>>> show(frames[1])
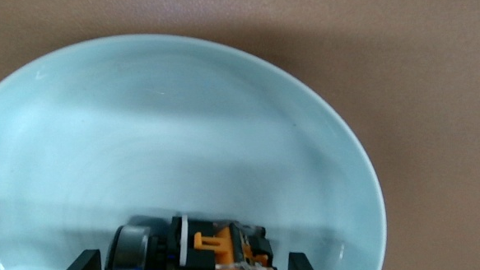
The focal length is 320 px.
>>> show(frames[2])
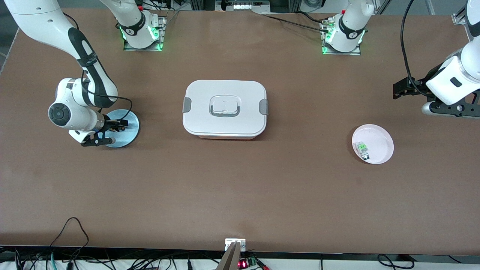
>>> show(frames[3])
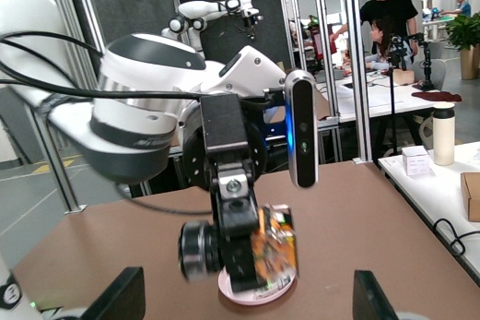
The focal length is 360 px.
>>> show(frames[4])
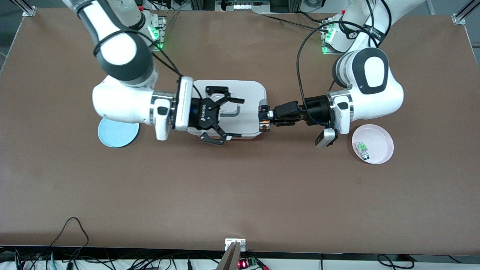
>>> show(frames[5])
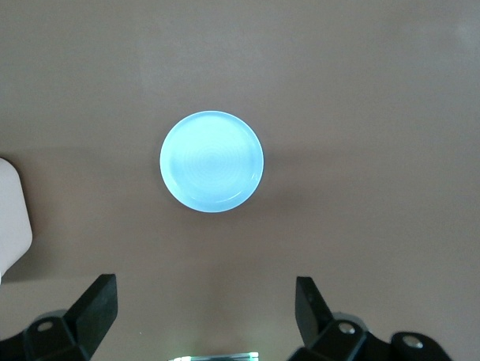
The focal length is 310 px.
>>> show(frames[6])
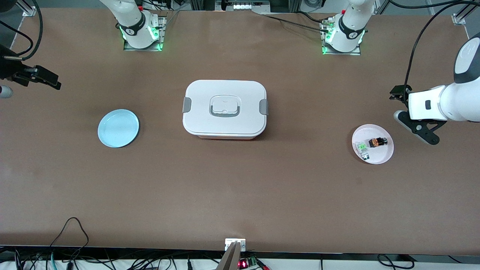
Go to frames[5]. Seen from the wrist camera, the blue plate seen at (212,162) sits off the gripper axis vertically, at 3.1 cm up.
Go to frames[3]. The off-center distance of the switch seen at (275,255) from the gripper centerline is 1.2 cm to the right.
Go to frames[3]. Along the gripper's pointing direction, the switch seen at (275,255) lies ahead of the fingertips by 12.8 cm.
